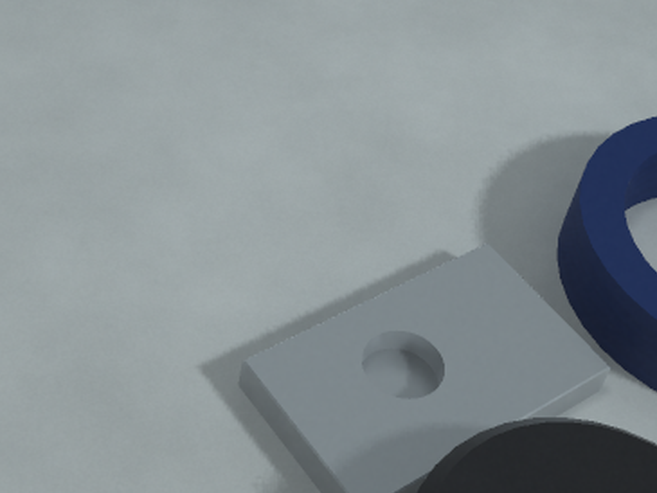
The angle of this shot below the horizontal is 47 deg.
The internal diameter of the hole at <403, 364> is 22mm.
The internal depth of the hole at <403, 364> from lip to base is 8mm.
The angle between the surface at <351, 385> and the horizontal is 0 deg.
